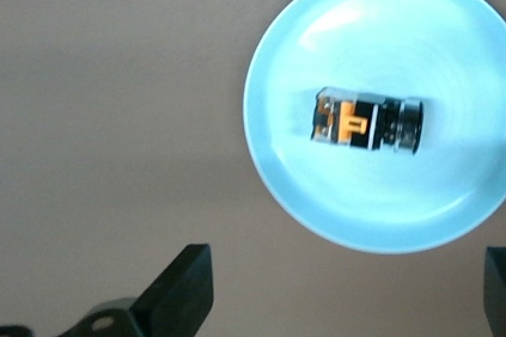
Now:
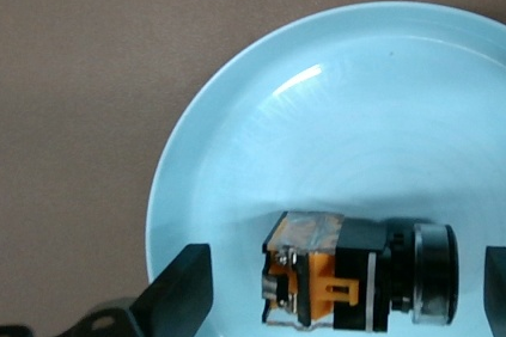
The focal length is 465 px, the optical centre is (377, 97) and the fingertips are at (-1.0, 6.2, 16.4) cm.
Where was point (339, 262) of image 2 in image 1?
[357, 109]
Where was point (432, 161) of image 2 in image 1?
[416, 64]
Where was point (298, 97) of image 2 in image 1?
[341, 19]
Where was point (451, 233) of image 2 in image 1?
[421, 105]
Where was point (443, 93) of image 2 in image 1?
[426, 25]
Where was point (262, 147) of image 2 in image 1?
[316, 47]
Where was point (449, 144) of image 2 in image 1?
[427, 55]
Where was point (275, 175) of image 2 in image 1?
[322, 63]
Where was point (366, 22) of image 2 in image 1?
out of view
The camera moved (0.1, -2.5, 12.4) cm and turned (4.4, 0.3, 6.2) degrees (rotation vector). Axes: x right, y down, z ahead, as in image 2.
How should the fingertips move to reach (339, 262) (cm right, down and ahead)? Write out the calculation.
In image 1: (357, 109)
Lens distortion: small
With the camera's turn undone = (357, 109) rotated by (-4.4, -0.3, -6.2) degrees = (358, 147)
Shift in y = 147 − 262 = -115 px
Pixels from centre = 147 − 97 = 50 px
Depth = (focal length × move down − pixels from centre × move ahead) ÷ shift = (465 × (-2.5) − 50 × 12.4) ÷ (-115) = (-1162.5 − 620) ÷ (-115) = -1782.5 ÷ (-115) = 15.5 cm
Right of the camera = (x − centre x) × depth ÷ focal length = (339 − 377) × 15.5 ÷ 465 = -1.3 cm
Down from the camera = (y − centre y) × depth ÷ focal length = (262 − 97) × 15.5 ÷ 465 = 5.5 cm
From the fingertips = (right, down, depth) − fingertips = (-1.3, 5.5, 15.5) − (-1.0, 6.2, 16.4) = (-0.3, -0.7, -0.9) cm
Would the fingertips close on that exact spot? yes
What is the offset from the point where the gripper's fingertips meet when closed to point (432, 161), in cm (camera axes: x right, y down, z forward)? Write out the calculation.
In image 1: (416, 64)
Lens distortion: small
With the camera's turn undone = (416, 64) rotated by (-4.4, -0.3, -6.2) degrees = (412, 96)
Shift in y = 96 − 161 = -65 px
Pixels from centre = 96 − 97 = -1 px
Depth = (focal length × move down − pixels from centre × move ahead) ÷ shift = (465 × (-2.5) − (-1) × 12.4) ÷ (-65) = (-1162.5 − (-12.4)) ÷ (-65) = -1150.1 ÷ (-65) = 17.7 cm
Right of the camera = (x − centre x) × depth ÷ focal length = (432 − 377) × 17.7 ÷ 465 = 2.1 cm
Down from the camera = (y − centre y) × depth ÷ focal length = (161 − 97) × 17.7 ÷ 465 = 2.4 cm
From the fingertips = (right, down, depth) − fingertips = (2.1, 2.4, 17.7) − (-1.0, 6.2, 16.4) = (3.1, -3.8, 1.3) cm
Would the fingertips close on that exact spot? no
